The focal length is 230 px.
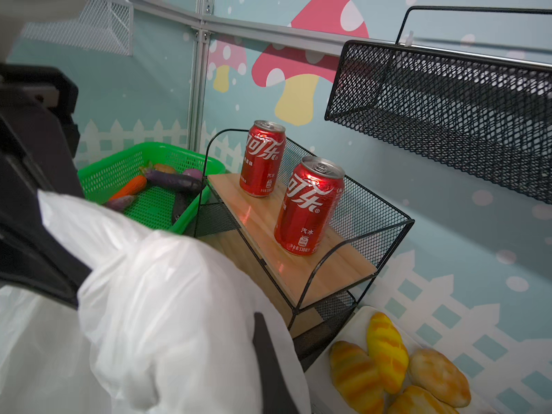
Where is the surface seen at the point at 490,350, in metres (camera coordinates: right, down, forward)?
(0.329, 0.208, 0.411)

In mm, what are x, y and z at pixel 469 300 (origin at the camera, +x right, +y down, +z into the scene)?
(303, 138, 412)

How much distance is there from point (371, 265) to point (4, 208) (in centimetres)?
37.6

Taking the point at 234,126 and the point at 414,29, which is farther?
the point at 234,126

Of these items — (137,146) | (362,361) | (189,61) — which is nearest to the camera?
(362,361)

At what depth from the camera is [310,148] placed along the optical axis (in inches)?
20.72

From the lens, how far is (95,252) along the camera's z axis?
6.9cm

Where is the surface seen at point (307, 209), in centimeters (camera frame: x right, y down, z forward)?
(3.5, 0.2, 28.0)

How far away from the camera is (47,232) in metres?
0.072

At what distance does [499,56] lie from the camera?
32.8cm

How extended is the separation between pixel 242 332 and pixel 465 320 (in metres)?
0.489

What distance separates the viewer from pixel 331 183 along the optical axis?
0.269 m

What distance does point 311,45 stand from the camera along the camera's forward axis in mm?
435

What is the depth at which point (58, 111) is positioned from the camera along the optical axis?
11.0 centimetres

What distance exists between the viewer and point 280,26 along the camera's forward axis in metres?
0.466

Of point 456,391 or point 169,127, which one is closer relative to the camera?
point 456,391

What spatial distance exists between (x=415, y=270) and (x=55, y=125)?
51.8 centimetres

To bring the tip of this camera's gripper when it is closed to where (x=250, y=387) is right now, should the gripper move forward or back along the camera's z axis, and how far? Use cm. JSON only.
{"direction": "back", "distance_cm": 3.5}

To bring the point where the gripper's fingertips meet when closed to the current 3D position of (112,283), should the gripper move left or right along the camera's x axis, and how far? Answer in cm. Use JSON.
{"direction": "left", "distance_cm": 3.9}

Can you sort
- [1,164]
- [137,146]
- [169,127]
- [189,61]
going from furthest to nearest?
[169,127]
[189,61]
[137,146]
[1,164]

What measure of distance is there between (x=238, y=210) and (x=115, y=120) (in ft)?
1.603

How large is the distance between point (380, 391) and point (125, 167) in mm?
672

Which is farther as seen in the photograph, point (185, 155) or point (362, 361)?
point (185, 155)

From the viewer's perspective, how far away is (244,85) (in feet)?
1.987

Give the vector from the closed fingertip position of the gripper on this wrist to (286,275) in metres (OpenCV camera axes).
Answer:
(0.023, 0.031, 0.195)

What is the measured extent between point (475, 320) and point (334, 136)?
1.205 ft

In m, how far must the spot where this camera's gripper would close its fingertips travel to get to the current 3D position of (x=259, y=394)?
0.037
